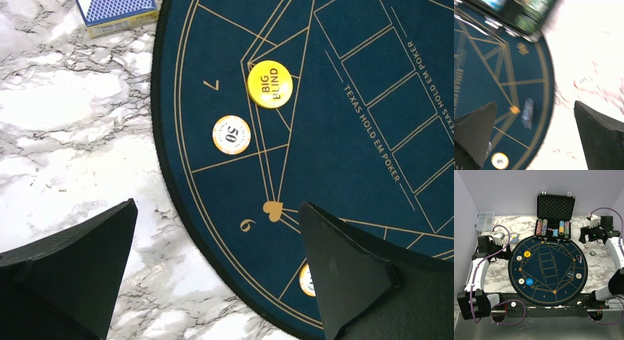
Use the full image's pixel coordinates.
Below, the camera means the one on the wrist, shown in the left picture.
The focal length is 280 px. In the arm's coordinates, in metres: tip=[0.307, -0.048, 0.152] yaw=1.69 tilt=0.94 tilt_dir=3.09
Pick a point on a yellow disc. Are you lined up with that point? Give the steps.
Yellow disc: pixel (270, 83)
Going straight down, the gripper lands at: (192, 198)
Offset right in the picture ≈ 0.080 m
Offset up in the picture ≈ 0.120 m
Picture right, in the arm's axes = (cos(yaw), sin(yaw)) = (cos(1.69), sin(1.69)) = (-0.119, 0.993)
Picture up, in the arm's axes = (-sin(yaw), cos(yaw)) = (-0.993, -0.119)
Move = offset right × picture right + offset up × picture up = 0.080 × (-0.119, 0.993) + 0.120 × (-0.993, -0.119) = (-0.129, 0.065) m
Target = tip + move = (0.307, -0.048) + (-0.129, 0.065) = (0.178, 0.017) m
Length of the move = √((-0.129)² + 0.065²) = 0.144 m
Lined up (within 0.02 m)? 0.144 ≥ 0.02, so no
